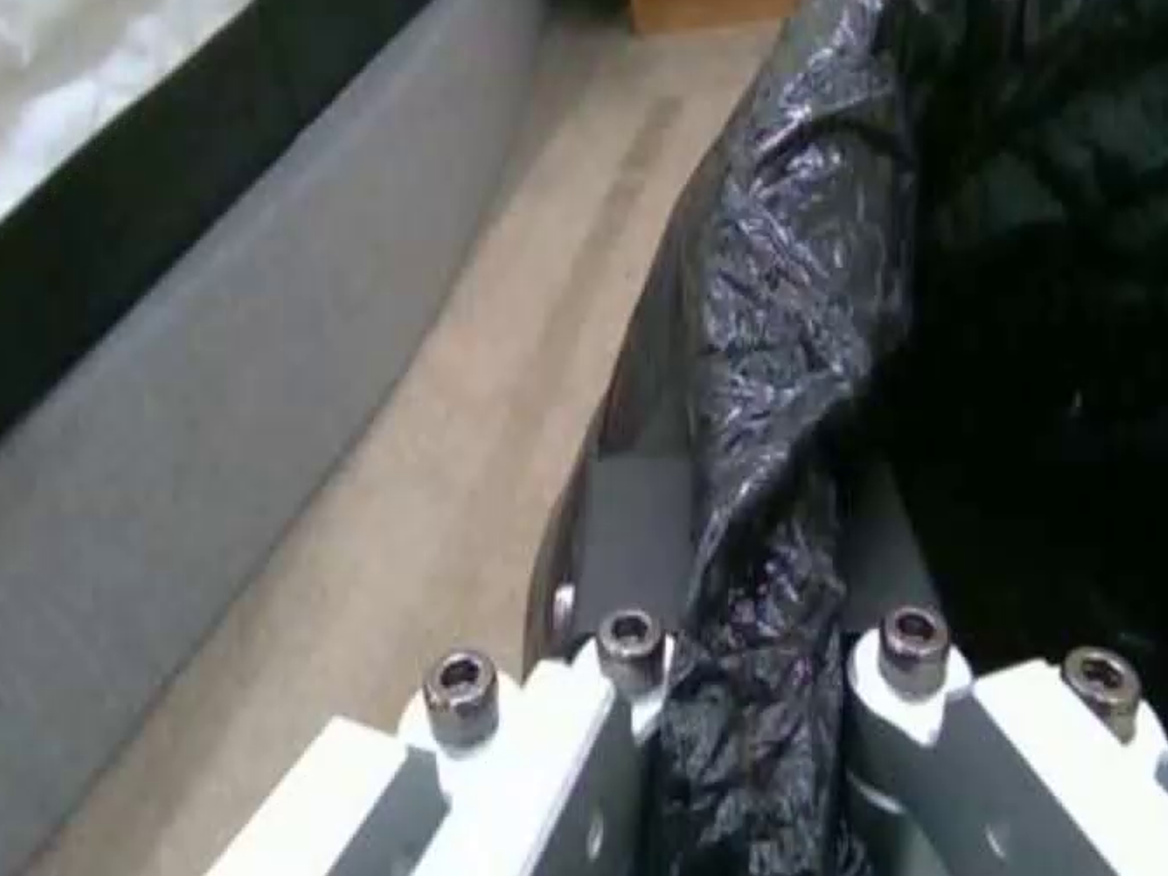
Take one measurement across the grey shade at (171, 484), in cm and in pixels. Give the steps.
Real span: about 18.4 cm
Opposite edges: (56, 388), (261, 560)
Span in pixels = sqrt((261 - 56)^2 + (560 - 388)^2) = 268 px
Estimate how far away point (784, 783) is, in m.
0.093
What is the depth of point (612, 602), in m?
0.107
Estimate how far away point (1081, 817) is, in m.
0.073
